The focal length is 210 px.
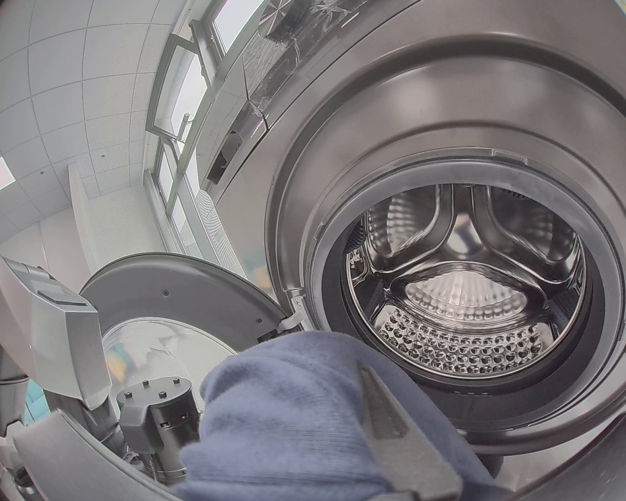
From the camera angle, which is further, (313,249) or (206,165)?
(206,165)

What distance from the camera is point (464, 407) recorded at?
0.183 m

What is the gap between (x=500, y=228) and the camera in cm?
28.5

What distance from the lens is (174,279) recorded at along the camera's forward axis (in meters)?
0.238

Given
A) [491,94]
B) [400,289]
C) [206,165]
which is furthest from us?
[400,289]

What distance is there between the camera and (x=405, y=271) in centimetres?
47.7

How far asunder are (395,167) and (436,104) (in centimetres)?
5.1

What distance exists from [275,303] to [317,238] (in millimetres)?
131

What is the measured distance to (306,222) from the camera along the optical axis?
0.217m

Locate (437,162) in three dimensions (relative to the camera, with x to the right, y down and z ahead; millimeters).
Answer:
(78, -57, 110)

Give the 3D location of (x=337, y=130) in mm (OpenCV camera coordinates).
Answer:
(18, -96, 150)

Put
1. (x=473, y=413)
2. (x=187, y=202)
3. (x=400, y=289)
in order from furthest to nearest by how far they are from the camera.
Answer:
1. (x=187, y=202)
2. (x=400, y=289)
3. (x=473, y=413)

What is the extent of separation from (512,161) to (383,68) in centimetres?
10.1

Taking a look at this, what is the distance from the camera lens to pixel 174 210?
3063mm

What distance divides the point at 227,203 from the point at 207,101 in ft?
6.193

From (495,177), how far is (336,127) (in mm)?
120

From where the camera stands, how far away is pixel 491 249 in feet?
1.015

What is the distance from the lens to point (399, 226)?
1.476 ft

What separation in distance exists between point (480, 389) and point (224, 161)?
0.477 m

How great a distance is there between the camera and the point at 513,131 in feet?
0.244

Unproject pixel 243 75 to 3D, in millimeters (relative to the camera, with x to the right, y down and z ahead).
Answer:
(-82, -191, 181)

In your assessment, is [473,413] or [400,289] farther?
[400,289]

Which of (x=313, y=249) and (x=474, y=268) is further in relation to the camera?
(x=474, y=268)
